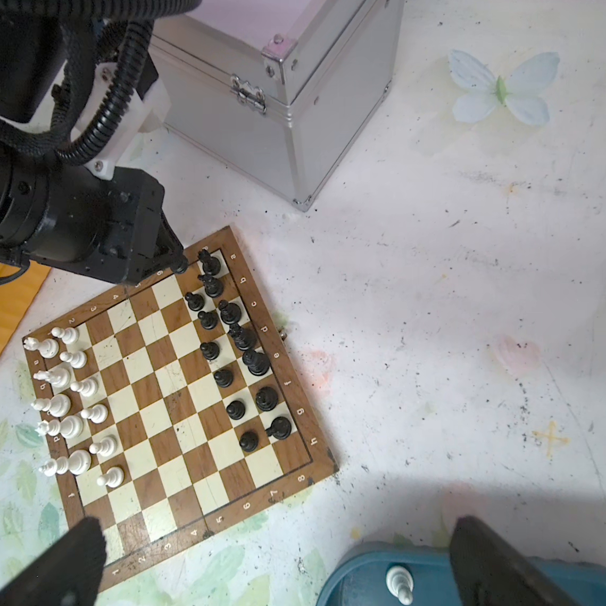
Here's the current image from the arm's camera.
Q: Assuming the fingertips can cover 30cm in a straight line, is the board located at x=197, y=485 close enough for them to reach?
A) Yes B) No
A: A
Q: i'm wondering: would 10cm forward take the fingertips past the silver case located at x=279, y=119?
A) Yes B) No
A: B
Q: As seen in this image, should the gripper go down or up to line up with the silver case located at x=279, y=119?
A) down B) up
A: B
